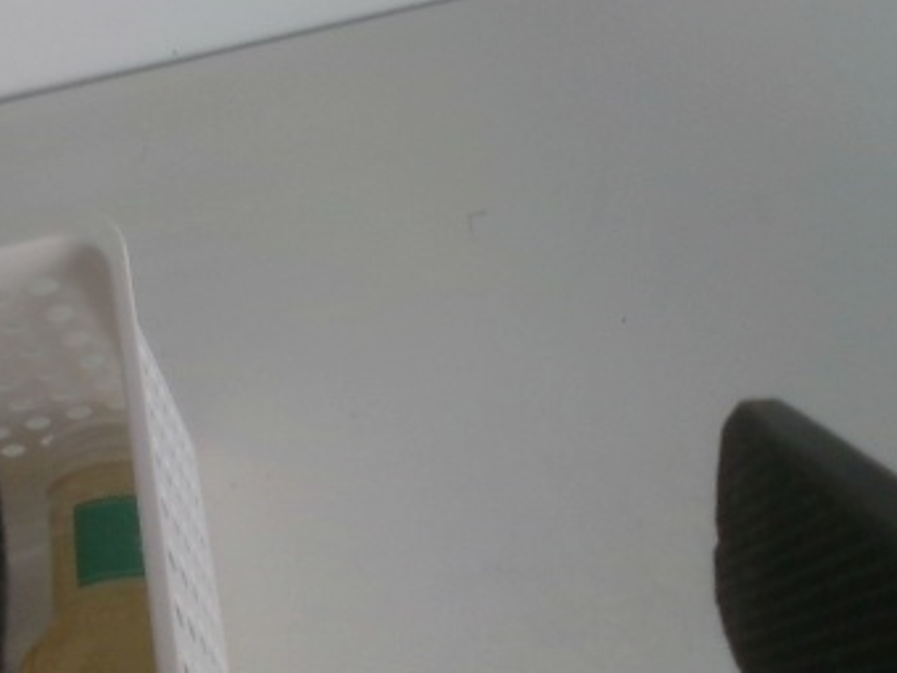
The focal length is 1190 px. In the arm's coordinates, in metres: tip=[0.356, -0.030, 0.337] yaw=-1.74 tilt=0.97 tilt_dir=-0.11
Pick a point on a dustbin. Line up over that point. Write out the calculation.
Dustbin: pixel (156, 449)
Going straight down, the gripper lands: below the picture
Offset right in the picture ≈ -0.068 m
Offset up in the picture ≈ 0.086 m
Picture right, in the arm's axes = (cos(yaw), sin(yaw)) = (cos(-1.74), sin(-1.74)) = (-0.168, -0.986)
Picture up, in the arm's axes = (-sin(yaw), cos(yaw)) = (0.986, -0.168)
Move = offset right × picture right + offset up × picture up = -0.068 × (-0.168, -0.986) + 0.086 × (0.986, -0.168) = (0.096, 0.053) m
Target = tip + move = (0.356, -0.030) + (0.096, 0.053) = (0.452, 0.023) m
Length of the move = √(0.096² + 0.053²) = 0.110 m
Lined up before the move (within 0.02 m)? 0.110 ≥ 0.02, so no
